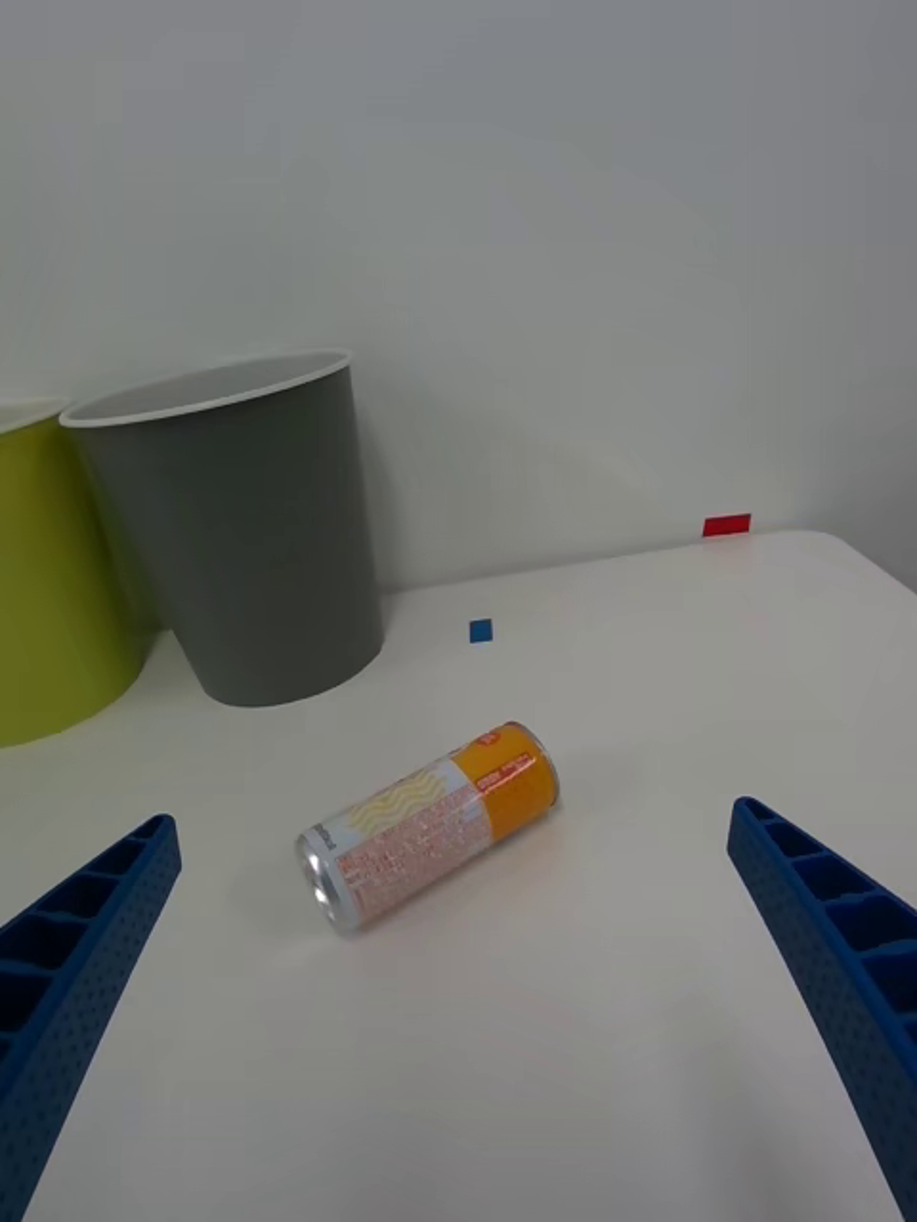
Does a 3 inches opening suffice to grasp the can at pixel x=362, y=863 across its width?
Yep
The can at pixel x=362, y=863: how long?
About 5.3 inches
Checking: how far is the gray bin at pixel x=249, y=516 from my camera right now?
About 19.4 inches
